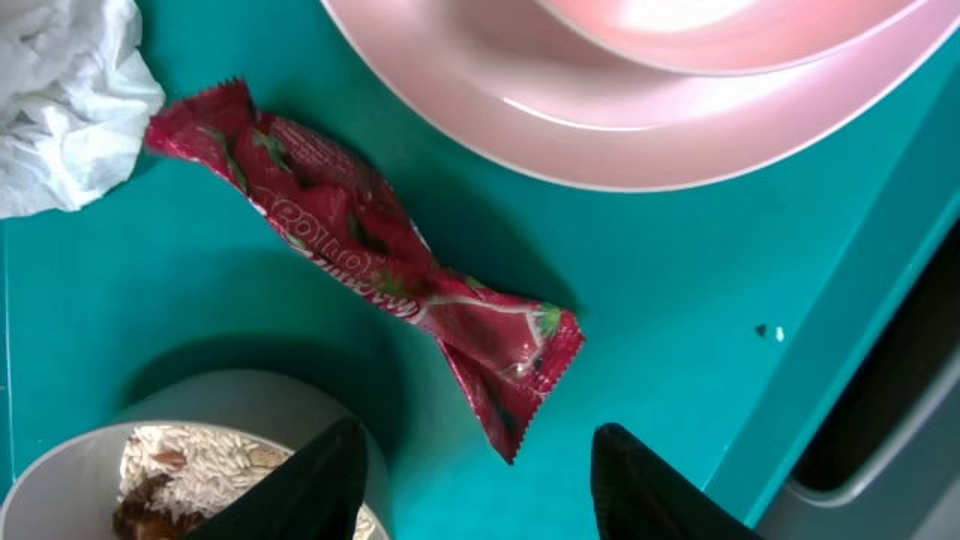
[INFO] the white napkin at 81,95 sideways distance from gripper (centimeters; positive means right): -10.1
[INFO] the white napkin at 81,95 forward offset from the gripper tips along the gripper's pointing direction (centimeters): 5.9
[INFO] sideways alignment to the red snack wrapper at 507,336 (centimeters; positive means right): 0.9
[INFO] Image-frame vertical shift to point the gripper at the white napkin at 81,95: up
